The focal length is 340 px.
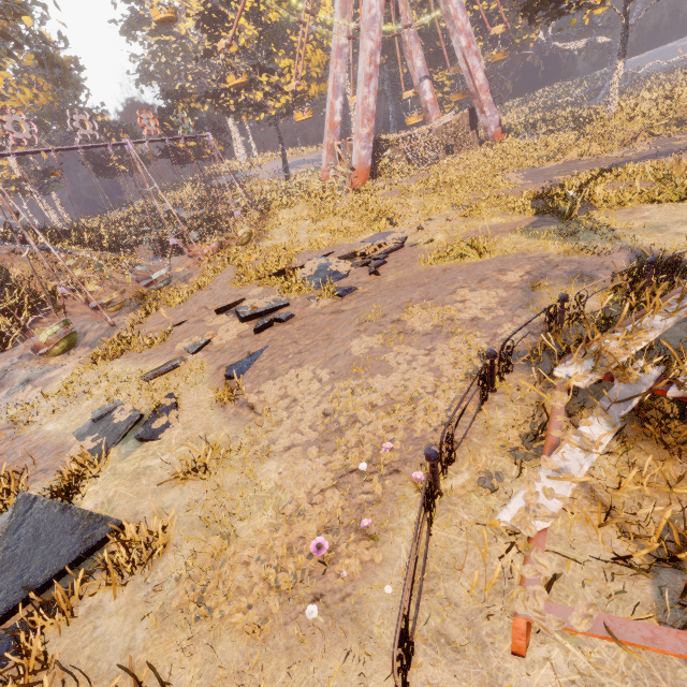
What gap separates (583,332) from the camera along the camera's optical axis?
593 cm

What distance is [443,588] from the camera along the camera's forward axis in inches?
125

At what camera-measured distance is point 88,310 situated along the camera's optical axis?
17.0 meters

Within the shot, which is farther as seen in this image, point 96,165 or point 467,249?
point 96,165

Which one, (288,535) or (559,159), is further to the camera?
(559,159)

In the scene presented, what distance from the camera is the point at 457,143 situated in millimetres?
33688

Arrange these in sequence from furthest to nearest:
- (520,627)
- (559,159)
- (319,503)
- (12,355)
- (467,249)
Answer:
(559,159), (12,355), (467,249), (319,503), (520,627)

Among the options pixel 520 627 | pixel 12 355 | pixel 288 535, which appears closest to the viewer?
pixel 520 627

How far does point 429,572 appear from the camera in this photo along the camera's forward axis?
3312 millimetres

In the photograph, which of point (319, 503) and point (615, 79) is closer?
point (319, 503)

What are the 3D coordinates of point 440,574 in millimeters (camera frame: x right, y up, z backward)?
(926, -2206, -3275)

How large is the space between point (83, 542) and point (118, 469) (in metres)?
1.62

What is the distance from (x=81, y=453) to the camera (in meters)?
6.25

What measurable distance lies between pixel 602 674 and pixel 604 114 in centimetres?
3819

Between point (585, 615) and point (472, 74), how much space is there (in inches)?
1497

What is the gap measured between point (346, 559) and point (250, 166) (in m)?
67.7

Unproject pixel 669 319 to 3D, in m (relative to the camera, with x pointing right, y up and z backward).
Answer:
(4.30, 0.32, -4.53)

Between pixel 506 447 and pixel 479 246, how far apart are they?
792cm

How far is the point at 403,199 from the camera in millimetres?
17797

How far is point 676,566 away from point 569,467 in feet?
3.35

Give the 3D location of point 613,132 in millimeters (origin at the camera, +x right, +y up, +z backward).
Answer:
(18384, 14363, -23391)

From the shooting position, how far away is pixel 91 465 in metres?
6.30

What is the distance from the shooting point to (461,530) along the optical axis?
140 inches
